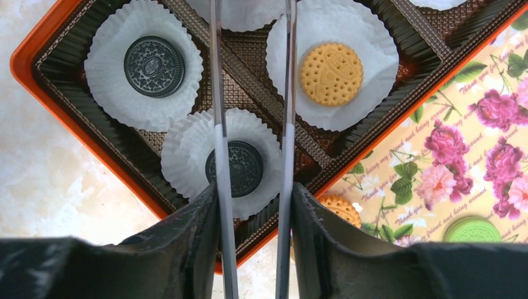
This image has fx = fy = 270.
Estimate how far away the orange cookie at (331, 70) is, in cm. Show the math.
Real size ≈ 4.8 cm
Opposite edges: (331, 42), (331, 106)
Size in the image = 106 - 42 = 64 px
Distance = focal length * real size / size in the image = 270 * 4.8 / 64 = 20.2 cm
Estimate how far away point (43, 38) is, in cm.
17.1
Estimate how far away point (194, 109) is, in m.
0.212
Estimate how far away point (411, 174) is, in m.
0.223
